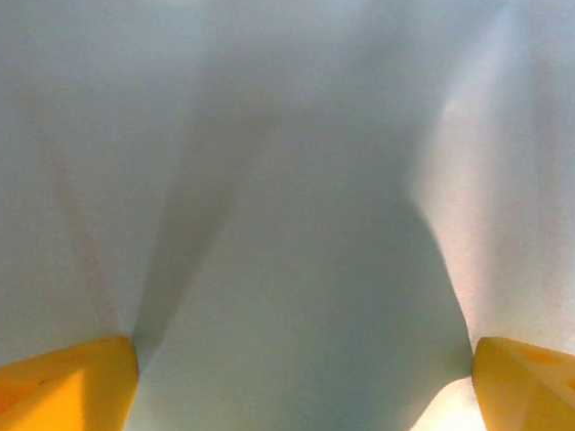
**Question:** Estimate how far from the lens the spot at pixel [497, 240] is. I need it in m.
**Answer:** 0.087

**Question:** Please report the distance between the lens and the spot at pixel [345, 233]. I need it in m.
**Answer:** 0.087

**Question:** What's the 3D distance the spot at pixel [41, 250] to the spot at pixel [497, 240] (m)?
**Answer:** 0.099

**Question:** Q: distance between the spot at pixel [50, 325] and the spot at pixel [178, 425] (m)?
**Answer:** 0.038

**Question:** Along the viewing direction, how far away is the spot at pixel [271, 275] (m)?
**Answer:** 0.089

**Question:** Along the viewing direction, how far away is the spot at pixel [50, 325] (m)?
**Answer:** 0.092

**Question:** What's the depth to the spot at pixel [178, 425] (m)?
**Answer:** 0.099

